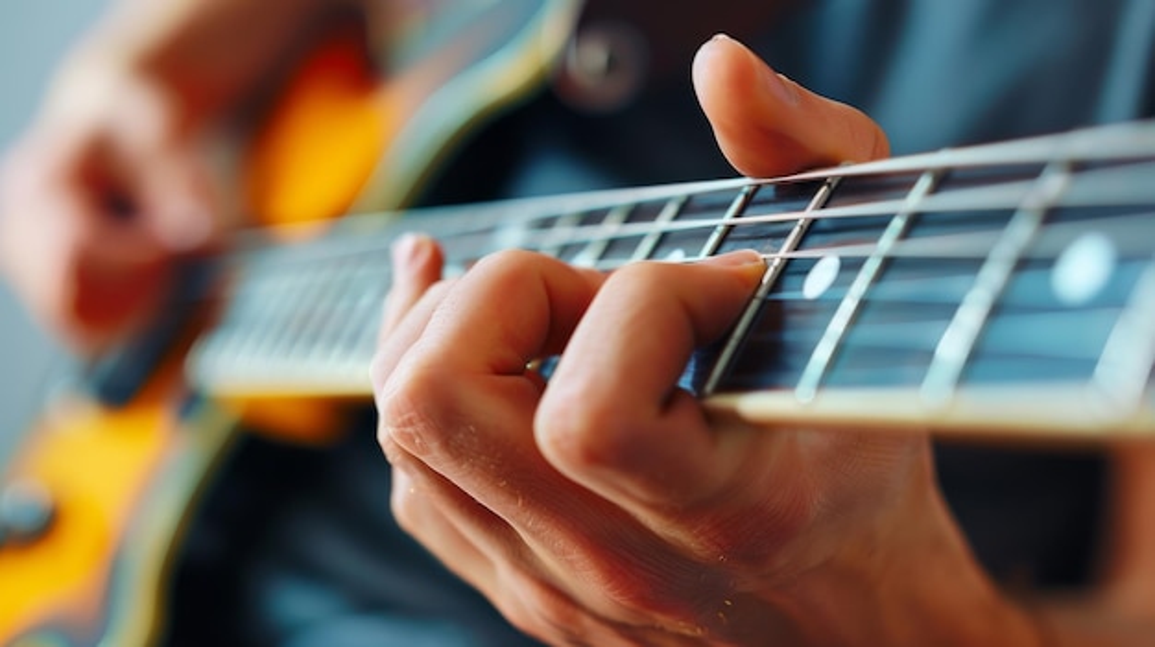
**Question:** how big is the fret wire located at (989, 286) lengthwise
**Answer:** About 46 mm.

